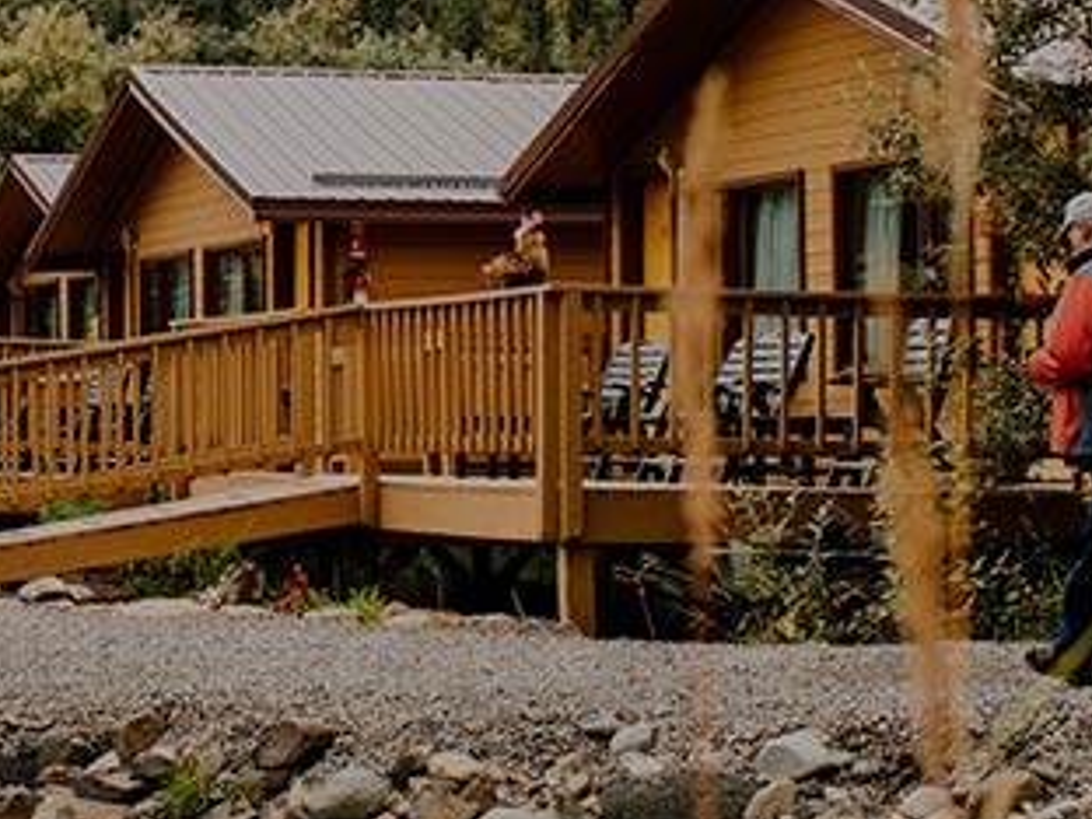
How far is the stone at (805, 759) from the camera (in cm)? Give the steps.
Endpoints: (753, 762), (844, 754)
True size ≈ 31.1 cm
Size in the image = √((844 − 753)² + (762 − 754)²) = 91 px
Focal length ≈ 3020 px
Depth = focal length × true size / size in the image = 3020 × 31.1 / 91 = 1032.1 cm
